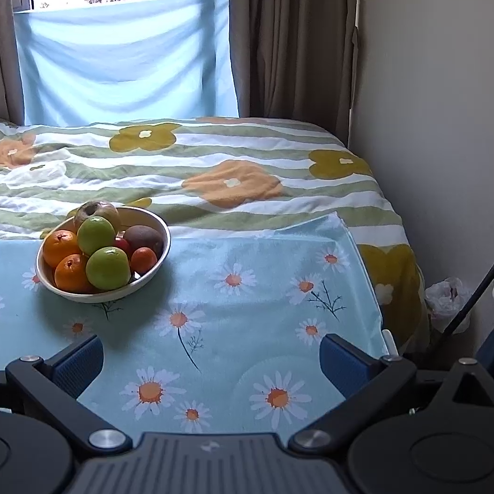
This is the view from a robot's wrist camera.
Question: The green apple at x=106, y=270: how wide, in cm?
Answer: 5.4 cm

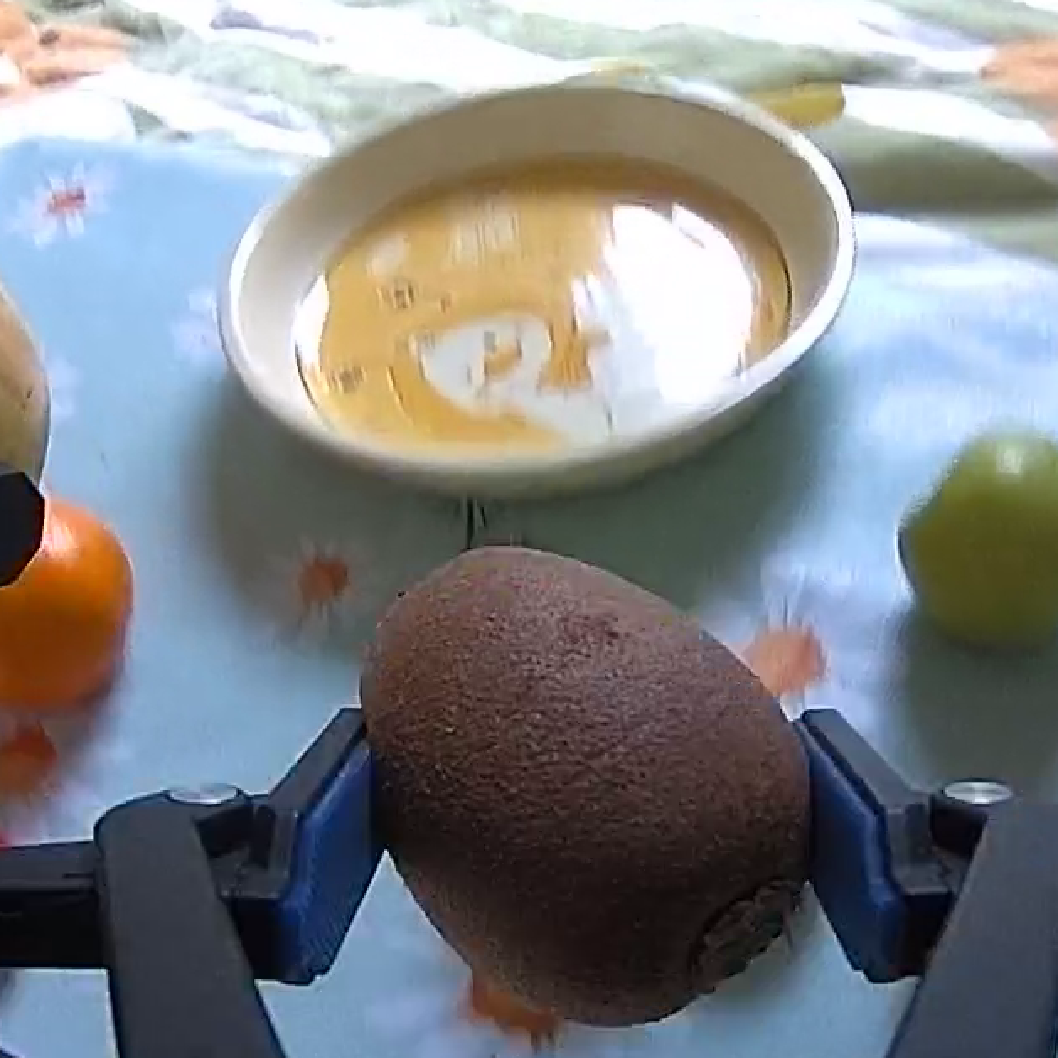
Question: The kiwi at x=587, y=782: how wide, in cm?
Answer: 4.2 cm

